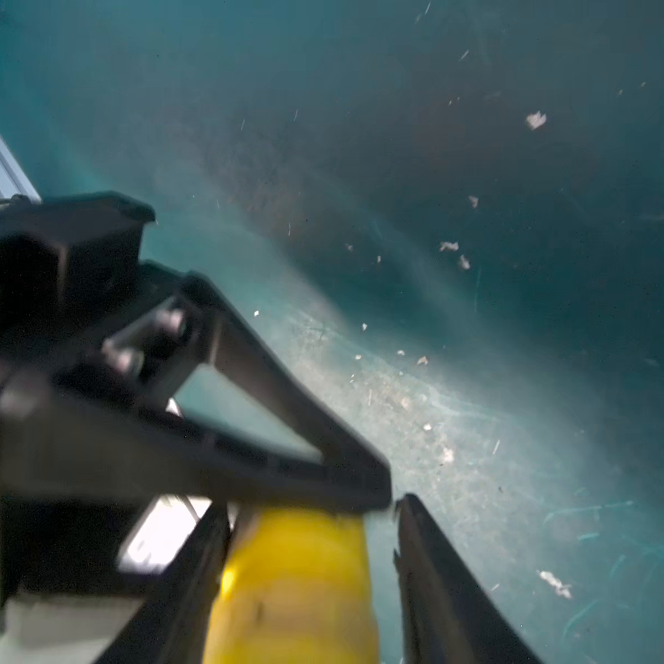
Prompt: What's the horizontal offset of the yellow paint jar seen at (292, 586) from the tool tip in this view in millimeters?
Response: It comes to 3 millimeters to the left.

